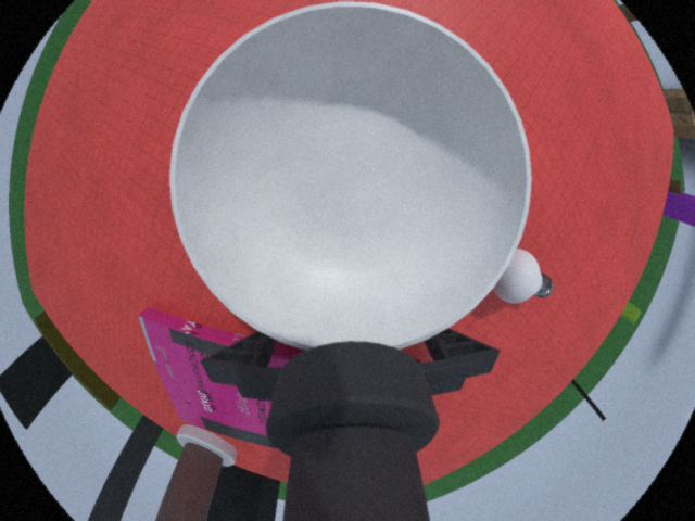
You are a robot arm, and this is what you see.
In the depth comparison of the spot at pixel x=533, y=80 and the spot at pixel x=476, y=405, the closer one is the spot at pixel x=533, y=80.
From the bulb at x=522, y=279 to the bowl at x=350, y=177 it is 0.111 m.
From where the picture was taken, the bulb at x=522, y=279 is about 0.106 m away.
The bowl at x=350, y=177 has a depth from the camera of 0.114 m.
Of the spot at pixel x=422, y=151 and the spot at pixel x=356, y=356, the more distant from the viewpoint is the spot at pixel x=422, y=151.
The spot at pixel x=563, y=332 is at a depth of 0.167 m.
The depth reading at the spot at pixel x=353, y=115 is 0.103 m.
